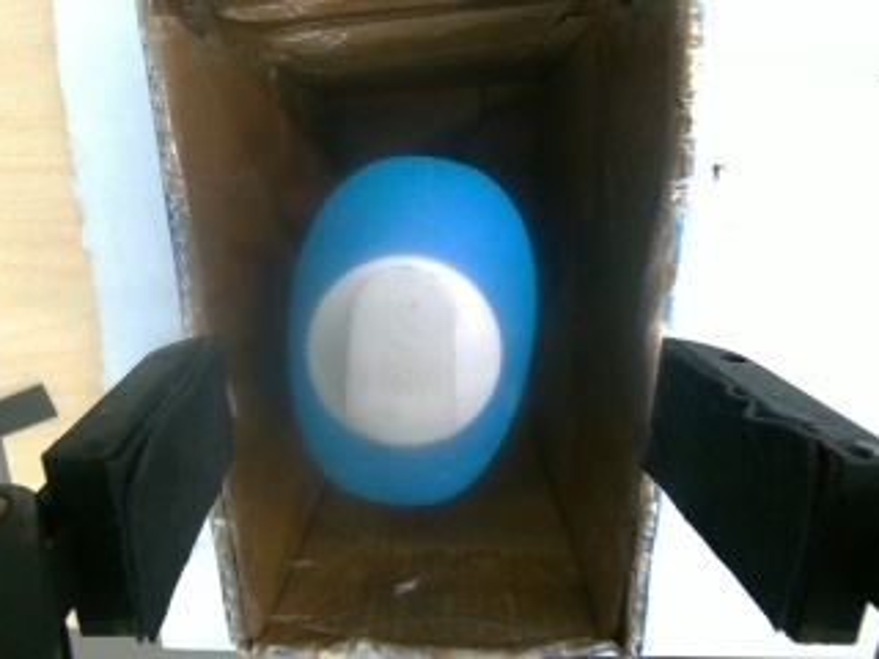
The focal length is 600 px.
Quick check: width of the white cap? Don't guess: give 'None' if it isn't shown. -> 3.1 cm
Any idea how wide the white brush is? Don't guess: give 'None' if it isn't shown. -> None
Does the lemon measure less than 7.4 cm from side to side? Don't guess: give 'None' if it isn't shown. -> None
